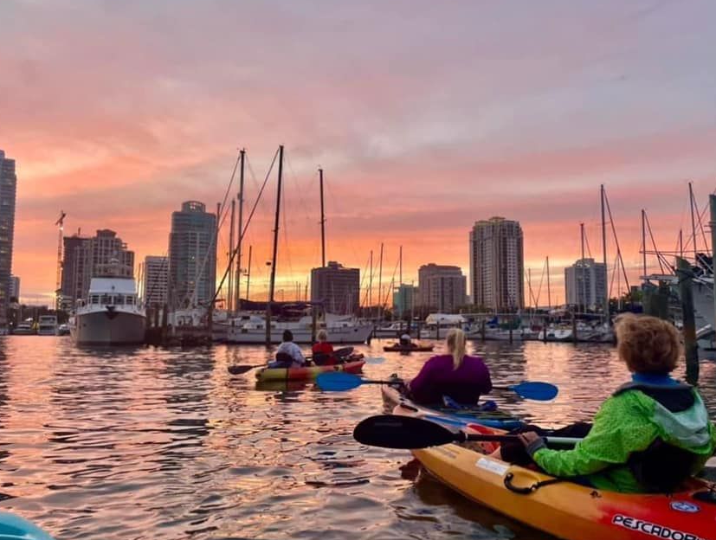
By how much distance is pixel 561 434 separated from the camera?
6055mm

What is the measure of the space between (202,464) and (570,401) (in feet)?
32.9

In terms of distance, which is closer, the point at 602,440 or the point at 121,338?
the point at 602,440

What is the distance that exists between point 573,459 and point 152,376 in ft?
61.5

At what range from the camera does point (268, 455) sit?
8.32 meters

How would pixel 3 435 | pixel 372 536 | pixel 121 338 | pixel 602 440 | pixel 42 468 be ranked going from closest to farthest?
pixel 602 440, pixel 372 536, pixel 42 468, pixel 3 435, pixel 121 338

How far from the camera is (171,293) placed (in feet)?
239

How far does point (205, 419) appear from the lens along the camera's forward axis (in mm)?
11548

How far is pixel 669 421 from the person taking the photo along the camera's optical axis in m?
4.19

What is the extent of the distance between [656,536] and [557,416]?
8.39 metres

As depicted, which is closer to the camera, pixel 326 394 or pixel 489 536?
pixel 489 536

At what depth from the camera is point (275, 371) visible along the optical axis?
1703cm

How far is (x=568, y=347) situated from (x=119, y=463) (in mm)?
53428

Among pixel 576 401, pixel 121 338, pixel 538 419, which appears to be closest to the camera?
pixel 538 419

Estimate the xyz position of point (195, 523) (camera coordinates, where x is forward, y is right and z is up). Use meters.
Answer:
(5.58, -1.50, -2.34)

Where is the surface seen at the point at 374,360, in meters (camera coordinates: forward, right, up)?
(19.84, 0.54, -2.98)

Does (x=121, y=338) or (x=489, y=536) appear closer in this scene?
(x=489, y=536)

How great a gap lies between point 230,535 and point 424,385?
13.9ft

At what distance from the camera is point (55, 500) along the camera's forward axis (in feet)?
20.4

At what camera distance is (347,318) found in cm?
5949

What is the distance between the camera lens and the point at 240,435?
32.4 ft

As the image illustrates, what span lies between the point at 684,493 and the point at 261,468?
4.92 m

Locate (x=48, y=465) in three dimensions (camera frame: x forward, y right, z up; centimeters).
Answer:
(776, -397, -251)
